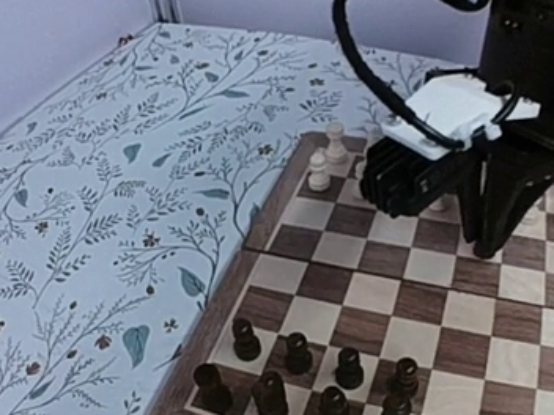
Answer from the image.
3D dist point (235, 16) to point (66, 352): 57.2 centimetres.
point-to-point distance point (19, 330)–point (181, 332): 13.0 centimetres.
distance from camera to point (299, 211): 38.4 centimetres.
distance camera to point (235, 16): 76.2 centimetres.
point (315, 275) distance from point (115, 304): 14.8 centimetres.
camera depth of point (66, 352): 34.6 centimetres.
